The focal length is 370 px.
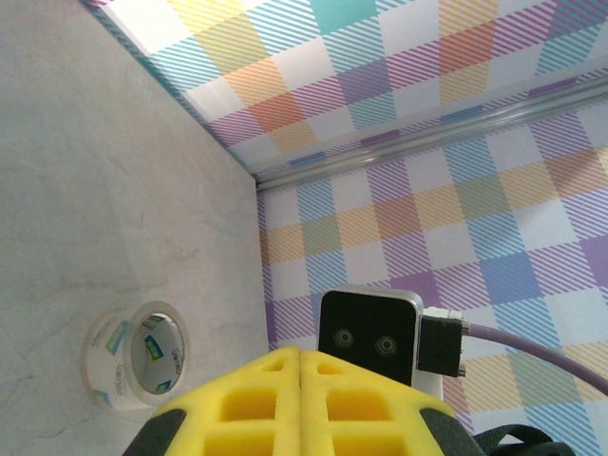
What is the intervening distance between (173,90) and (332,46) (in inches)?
10.84

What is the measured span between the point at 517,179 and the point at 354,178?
34.1 centimetres

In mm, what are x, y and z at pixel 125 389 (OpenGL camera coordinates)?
(-155, -144, -331)

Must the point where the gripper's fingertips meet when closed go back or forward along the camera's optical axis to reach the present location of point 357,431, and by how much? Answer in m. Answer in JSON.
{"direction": "back", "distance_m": 0.035}

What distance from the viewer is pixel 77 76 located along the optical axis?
416 millimetres

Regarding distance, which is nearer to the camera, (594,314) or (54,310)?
(54,310)

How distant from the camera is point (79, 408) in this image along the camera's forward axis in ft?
1.069

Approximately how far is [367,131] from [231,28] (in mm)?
382

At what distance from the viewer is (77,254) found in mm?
362

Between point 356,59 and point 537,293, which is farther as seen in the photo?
point 537,293

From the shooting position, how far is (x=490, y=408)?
25.49 inches

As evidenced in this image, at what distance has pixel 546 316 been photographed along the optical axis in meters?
0.664

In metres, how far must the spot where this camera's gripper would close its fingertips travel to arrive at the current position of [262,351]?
0.644

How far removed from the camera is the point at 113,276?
399 millimetres

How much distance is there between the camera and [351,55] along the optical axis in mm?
621

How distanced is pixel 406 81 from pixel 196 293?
52.9 centimetres

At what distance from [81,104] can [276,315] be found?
573 millimetres

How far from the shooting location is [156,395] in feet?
1.151

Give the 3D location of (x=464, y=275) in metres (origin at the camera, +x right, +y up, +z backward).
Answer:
(0.327, -0.092, -0.735)

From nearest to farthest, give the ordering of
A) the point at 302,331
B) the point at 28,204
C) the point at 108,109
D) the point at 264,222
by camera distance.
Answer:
the point at 28,204
the point at 108,109
the point at 302,331
the point at 264,222

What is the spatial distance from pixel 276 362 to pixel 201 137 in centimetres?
64.7

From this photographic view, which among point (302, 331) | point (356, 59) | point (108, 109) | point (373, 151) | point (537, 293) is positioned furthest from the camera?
point (373, 151)

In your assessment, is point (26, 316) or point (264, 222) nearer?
point (26, 316)

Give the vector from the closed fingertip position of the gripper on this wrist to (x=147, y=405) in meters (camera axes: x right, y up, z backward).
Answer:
(-0.140, -0.127, -0.248)

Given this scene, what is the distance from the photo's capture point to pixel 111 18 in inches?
19.77

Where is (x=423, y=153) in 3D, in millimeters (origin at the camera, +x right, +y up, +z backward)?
(284, 173, -850)

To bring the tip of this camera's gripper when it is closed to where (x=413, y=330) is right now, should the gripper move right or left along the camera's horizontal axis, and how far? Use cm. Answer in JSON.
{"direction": "right", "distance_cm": 4.6}
